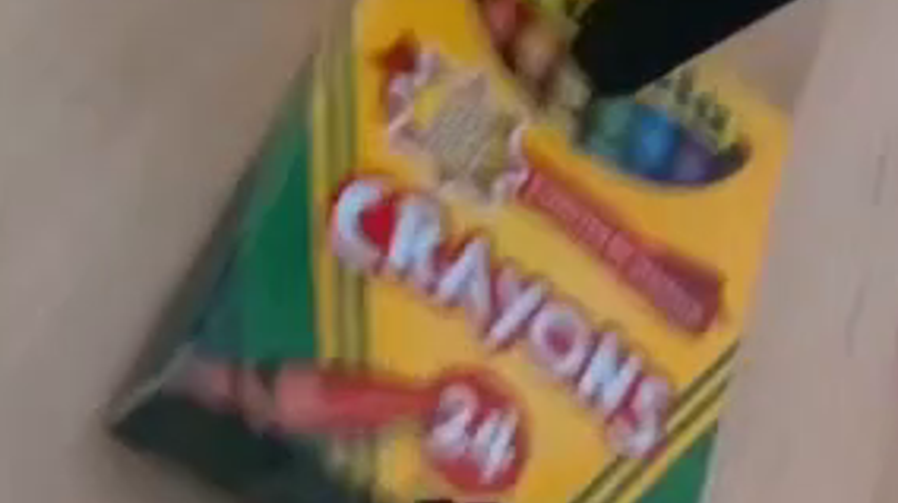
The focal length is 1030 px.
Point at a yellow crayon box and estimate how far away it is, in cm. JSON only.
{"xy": [460, 311], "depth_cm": 12.6}
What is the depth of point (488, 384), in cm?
12.5
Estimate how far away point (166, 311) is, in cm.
13.7
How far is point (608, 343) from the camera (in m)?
0.135
